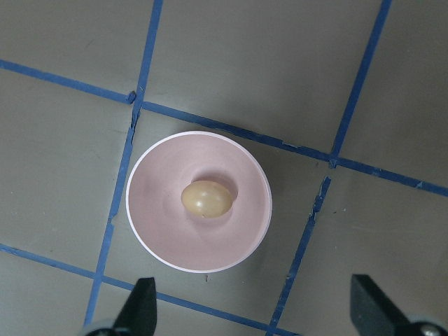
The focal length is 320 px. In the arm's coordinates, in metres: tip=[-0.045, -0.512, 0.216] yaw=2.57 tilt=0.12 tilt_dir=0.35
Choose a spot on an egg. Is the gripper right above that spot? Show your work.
Egg: at (206, 199)
Spot straight below the gripper: (250, 186)
Error right in the image ≈ -0.048 m
Error up in the image ≈ -0.012 m
Image right, in the arm's axes = (cos(yaw), sin(yaw)) = (cos(2.57), sin(2.57)) = (-0.841, 0.541)
Image up, in the arm's axes = (-sin(yaw), cos(yaw)) = (-0.541, -0.841)
Move = error right × image right + error up × image up = -0.048 × (-0.841, 0.541) + (-0.012) × (-0.541, -0.841) = (0.047, -0.016) m
New position = tip + move = (-0.045, -0.512) + (0.047, -0.016) = (0.002, -0.528) m
Length of the move = √(0.047² + (-0.016)²) = 0.050 m
Lined up (within 0.02 m)? 0.050 ≥ 0.02, so no
